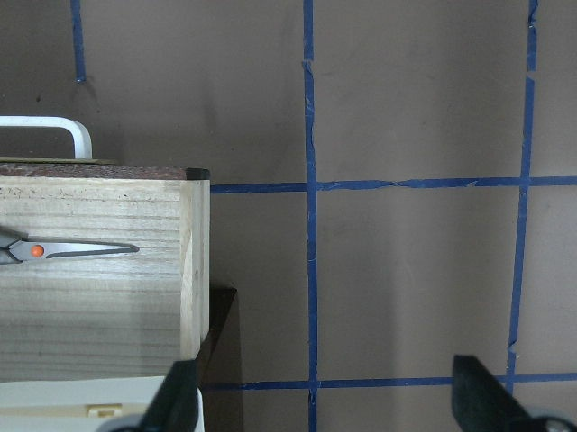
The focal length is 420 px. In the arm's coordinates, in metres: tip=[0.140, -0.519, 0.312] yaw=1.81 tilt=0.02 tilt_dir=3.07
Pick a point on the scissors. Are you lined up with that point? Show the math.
Scissors: at (16, 249)
Going straight down, the gripper lands at: (300, 239)
Error right in the image ≈ -0.240 m
Error up in the image ≈ 0.017 m, ignoring height (the point only appears below the landing spot because of the viewpoint)
Image right, in the arm's axes = (cos(yaw), sin(yaw)) = (cos(1.81), sin(1.81)) = (-0.237, 0.972)
Image up, in the arm's axes = (-sin(yaw), cos(yaw)) = (-0.972, -0.237)
Move = error right · image right + error up · image up = -0.240 · (-0.237, 0.972) + 0.017 · (-0.972, -0.237) = (0.040, -0.237) m
Target = tip + move = (0.140, -0.519) + (0.040, -0.237) = (0.180, -0.756) m
Distance to move = √(0.040² + (-0.237)²) = 0.240 m
Lined up (within 0.02 m)? 0.240 ≥ 0.02, so no
